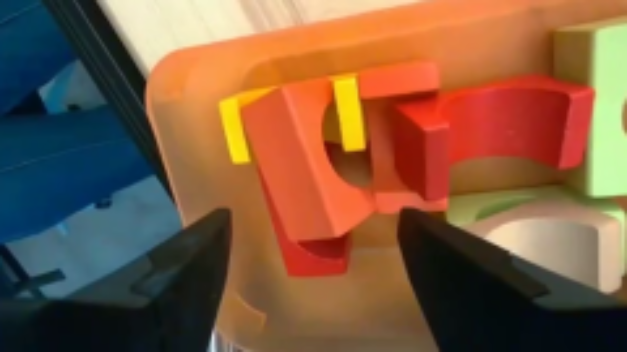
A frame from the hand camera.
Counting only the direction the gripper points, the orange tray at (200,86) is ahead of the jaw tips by 51 millimetres.
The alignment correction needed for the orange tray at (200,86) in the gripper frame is 45 millimetres left and 32 millimetres up.
